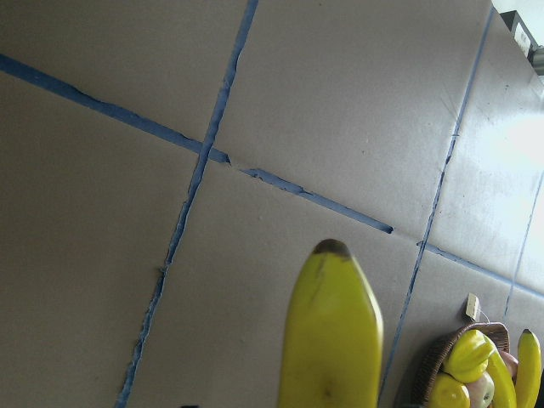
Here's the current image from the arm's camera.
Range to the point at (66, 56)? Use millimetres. 270 millimetres.
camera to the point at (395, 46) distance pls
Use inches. 19.2 inches.
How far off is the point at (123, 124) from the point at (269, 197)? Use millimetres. 156 millimetres.
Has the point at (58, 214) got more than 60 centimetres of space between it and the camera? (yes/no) No.
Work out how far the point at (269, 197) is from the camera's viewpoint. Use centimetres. 39.8 centimetres.
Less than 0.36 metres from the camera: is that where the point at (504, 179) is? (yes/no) No.
